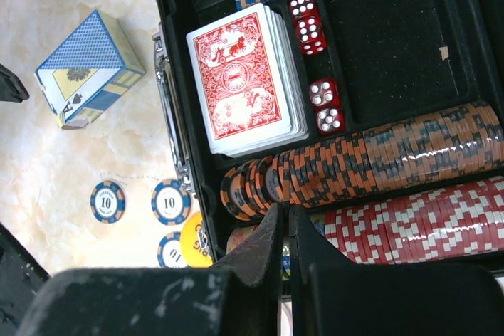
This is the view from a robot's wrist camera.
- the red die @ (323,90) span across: 19 millimetres
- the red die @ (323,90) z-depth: 198 millimetres
